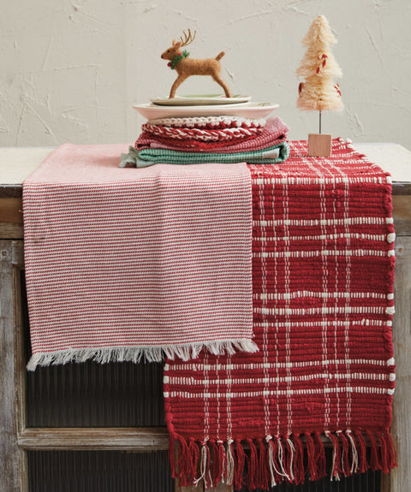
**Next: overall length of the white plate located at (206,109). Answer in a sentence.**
The true length of the white plate located at (206,109), not its pixel size, is 23 centimeters.

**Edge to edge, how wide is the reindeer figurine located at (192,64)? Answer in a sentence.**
Width-wise, the reindeer figurine located at (192,64) comes in at 12 centimeters.

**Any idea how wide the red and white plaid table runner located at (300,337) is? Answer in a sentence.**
The physical width of the red and white plaid table runner located at (300,337) comes out to 35 centimeters.

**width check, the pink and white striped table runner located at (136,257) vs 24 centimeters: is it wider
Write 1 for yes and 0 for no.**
1

